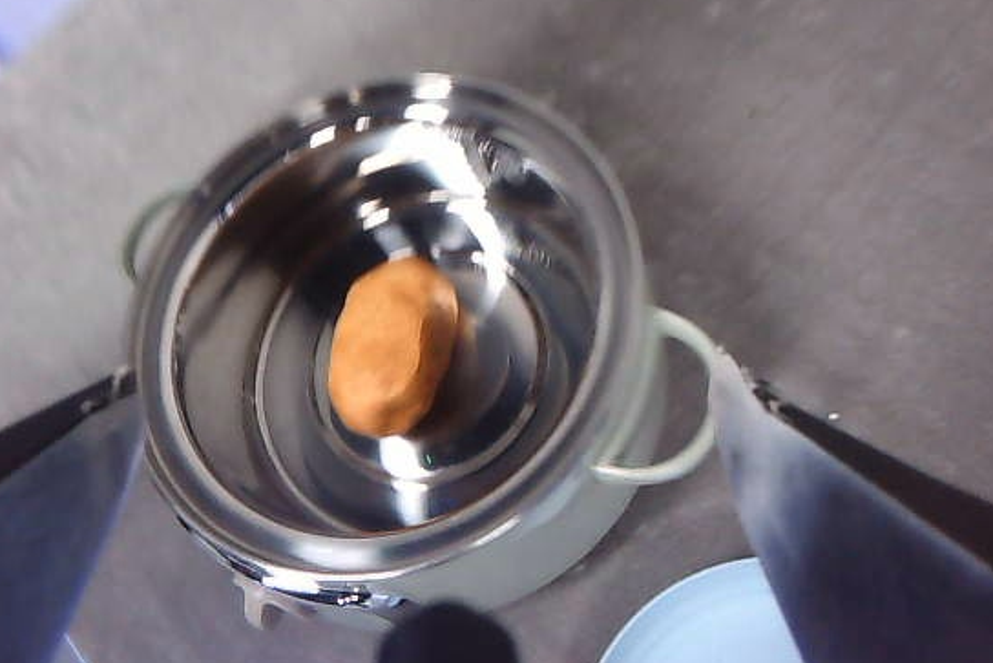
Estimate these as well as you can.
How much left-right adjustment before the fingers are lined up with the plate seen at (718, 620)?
My estimate is 128 millimetres to the right.
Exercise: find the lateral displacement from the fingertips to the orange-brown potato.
17 millimetres to the left to line up with the orange-brown potato.
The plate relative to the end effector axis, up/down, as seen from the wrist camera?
Approximately 225 millimetres down.
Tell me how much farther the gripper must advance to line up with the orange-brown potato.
Close to 227 millimetres.
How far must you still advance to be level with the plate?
Approx. 169 millimetres.
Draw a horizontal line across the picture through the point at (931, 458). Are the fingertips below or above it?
In the picture, the fingertips are above the point at (931, 458).
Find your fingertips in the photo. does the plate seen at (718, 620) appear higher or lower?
In the photo, the plate seen at (718, 620) appears lower than the fingertips.
